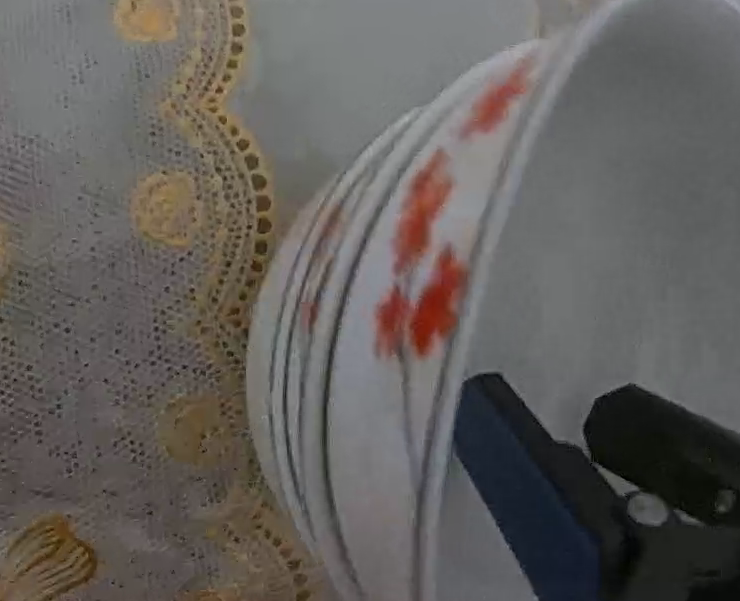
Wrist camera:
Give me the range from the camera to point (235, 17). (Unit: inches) 6.5 in.
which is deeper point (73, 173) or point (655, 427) Point (73, 173).
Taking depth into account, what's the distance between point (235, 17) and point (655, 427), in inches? 6.2 in.
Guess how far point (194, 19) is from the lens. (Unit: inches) 6.2 in.
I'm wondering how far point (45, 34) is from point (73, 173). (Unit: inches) 1.6 in.
